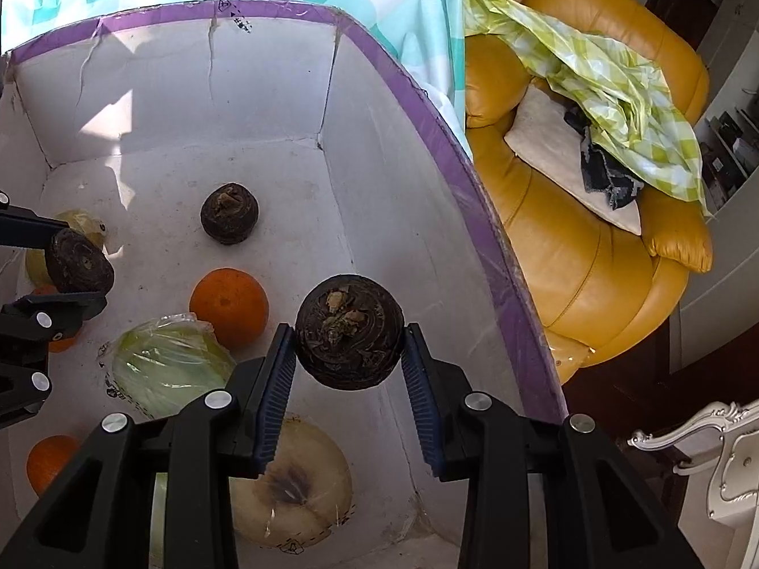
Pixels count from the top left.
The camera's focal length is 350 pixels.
The distance separating the rounder dark fruit at (350, 321) and the yellow armchair at (604, 287) is roughly 0.76 m.
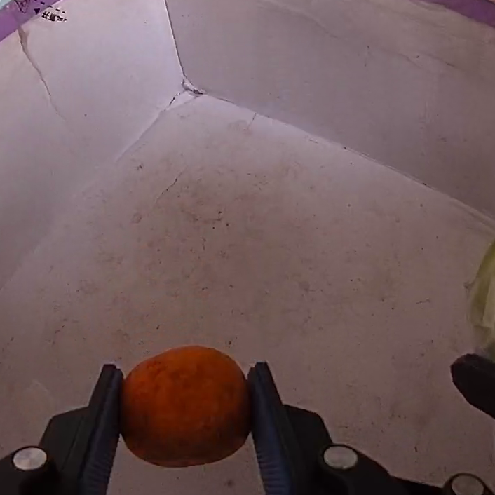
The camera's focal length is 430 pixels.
The distance separating the box at (261, 150) and the small orange fruit at (183, 403) is roughly 0.18 m.
